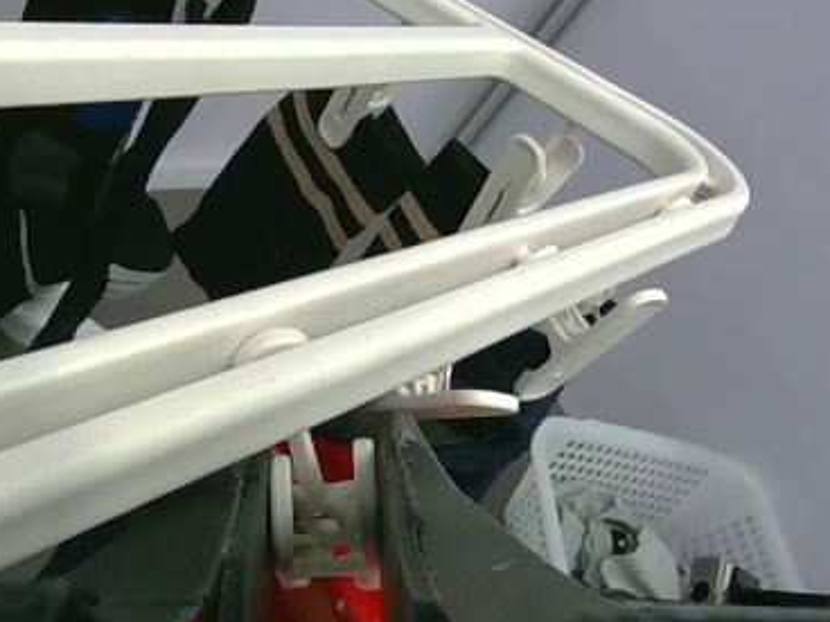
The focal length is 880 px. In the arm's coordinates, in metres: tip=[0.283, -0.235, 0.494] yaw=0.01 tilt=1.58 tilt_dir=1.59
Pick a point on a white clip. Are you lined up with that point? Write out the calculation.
White clip: pixel (323, 510)
Spot straight below the gripper: (328, 432)
Gap right in the image ≈ -0.003 m
Gap up in the image ≈ -0.018 m
Image right, in the arm's axes = (cos(yaw), sin(yaw)) = (cos(0.01), sin(0.01)) = (1.000, 0.010)
Image up, in the arm's axes = (-sin(yaw), cos(yaw)) = (-0.010, 1.000)
Move = gap right × image right + gap up × image up = -0.003 × (1.000, 0.010) + (-0.018) × (-0.010, 1.000) = (-0.003, -0.018) m
Goal = tip + move = (0.283, -0.235) + (-0.003, -0.018) = (0.280, -0.253) m
Length of the move = √((-0.003)² + (-0.018)²) = 0.018 m
Lined up (within 0.02 m)? 0.018 < 0.02, so yes
